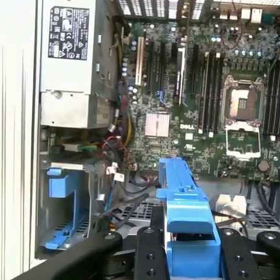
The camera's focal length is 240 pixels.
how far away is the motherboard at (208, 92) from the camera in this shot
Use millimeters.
439 millimetres.
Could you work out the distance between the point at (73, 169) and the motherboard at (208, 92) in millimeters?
276 millimetres.
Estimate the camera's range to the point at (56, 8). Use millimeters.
310 millimetres.
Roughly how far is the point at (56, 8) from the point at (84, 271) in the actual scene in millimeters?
317 millimetres.
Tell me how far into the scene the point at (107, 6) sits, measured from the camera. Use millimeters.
357 millimetres.
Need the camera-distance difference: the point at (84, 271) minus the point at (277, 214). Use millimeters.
-357 millimetres.
